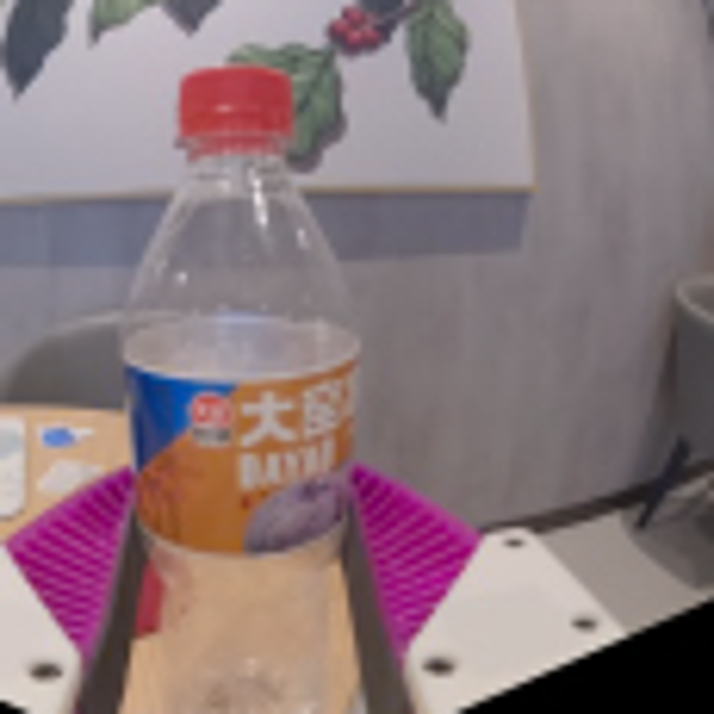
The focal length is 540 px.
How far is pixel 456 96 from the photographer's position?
1.212 metres

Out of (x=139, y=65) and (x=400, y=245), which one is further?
(x=400, y=245)

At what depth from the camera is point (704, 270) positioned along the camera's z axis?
1597 millimetres

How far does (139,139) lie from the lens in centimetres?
109.8

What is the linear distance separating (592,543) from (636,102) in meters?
1.415

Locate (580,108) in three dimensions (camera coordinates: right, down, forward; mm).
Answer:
(666, -650, 1328)

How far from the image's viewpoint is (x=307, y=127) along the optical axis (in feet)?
3.828

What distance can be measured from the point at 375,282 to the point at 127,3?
92.1cm

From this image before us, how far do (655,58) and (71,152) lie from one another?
1.728 meters

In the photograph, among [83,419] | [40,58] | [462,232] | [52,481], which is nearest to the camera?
[52,481]

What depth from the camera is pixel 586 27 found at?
4.128 ft

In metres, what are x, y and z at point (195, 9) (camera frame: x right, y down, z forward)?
(-0.345, -0.793, 1.022)

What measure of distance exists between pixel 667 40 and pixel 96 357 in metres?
1.898

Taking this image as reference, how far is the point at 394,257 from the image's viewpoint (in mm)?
1346

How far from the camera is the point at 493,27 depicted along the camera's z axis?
117.4 cm

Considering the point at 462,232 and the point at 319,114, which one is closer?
the point at 319,114

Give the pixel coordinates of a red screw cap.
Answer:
[239,108]

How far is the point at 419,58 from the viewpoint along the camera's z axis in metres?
1.165
